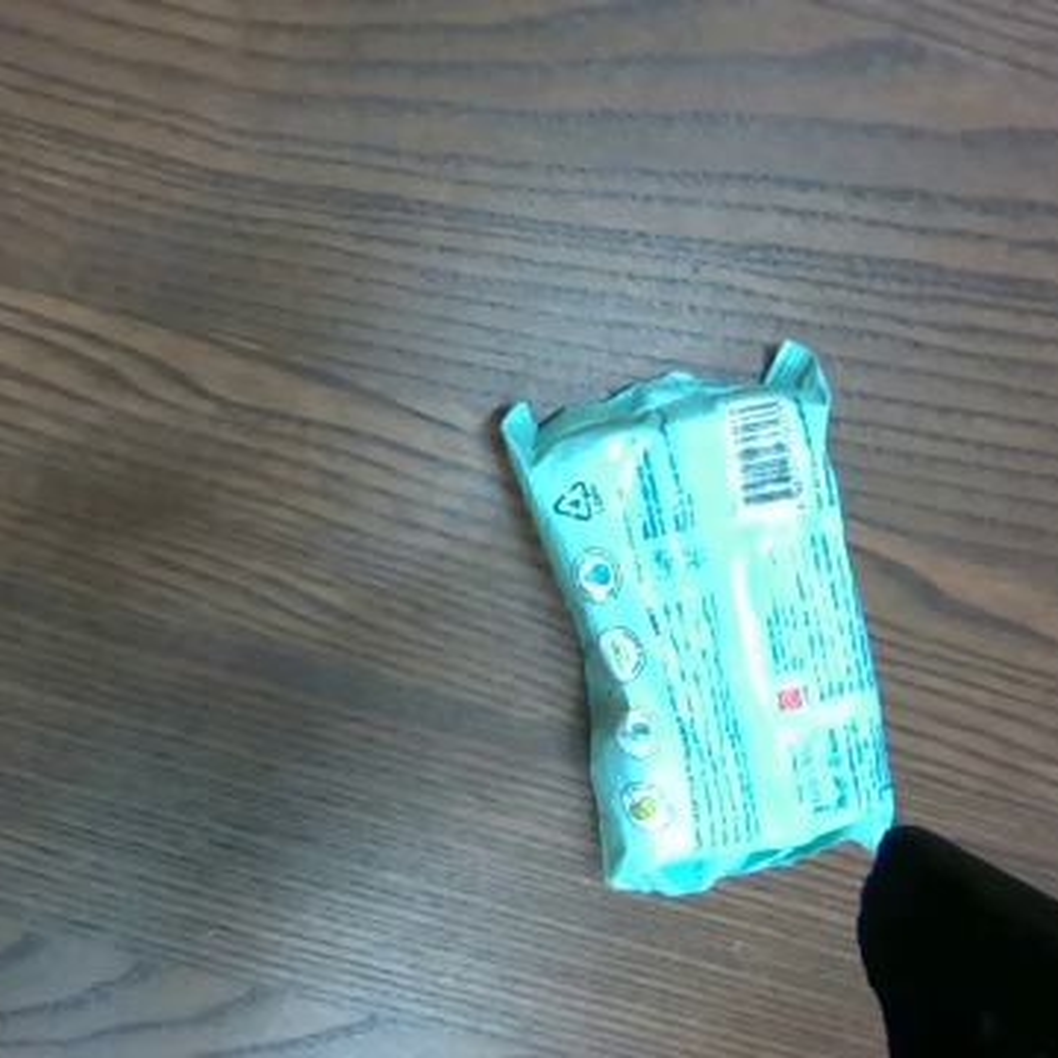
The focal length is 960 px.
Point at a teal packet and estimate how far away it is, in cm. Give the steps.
Position in the image: (680, 486)
Opposite edges: (658, 381), (772, 865)
Size in pixels = sqrt((772 - 658)^2 + (865 - 381)^2) = 497 px
Real size ≈ 12.2 cm
Depth = focal length * real size / size in pixels = 960 * 12.2 / 497 = 23.6 cm
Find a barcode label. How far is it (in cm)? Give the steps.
Position in the image: (759, 421)
Opposite edges: (757, 405), (772, 504)
Size in pixels = sqrt((772 - 757)^2 + (504 - 405)^2) = 100 px
Real size ≈ 2.3 cm
Depth = focal length * real size / size in pixels = 960 * 2.3 / 100 = 22.1 cm
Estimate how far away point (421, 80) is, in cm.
23.4
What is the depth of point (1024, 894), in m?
0.077
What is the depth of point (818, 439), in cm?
22.7
